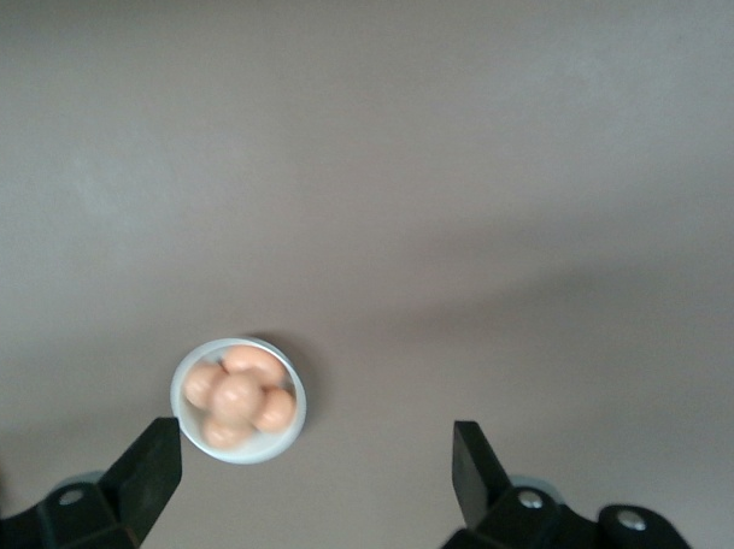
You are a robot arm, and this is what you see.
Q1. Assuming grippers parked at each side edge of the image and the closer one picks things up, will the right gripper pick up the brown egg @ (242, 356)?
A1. no

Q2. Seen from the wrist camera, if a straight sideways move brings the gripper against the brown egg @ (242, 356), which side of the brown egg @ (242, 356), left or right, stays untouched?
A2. left

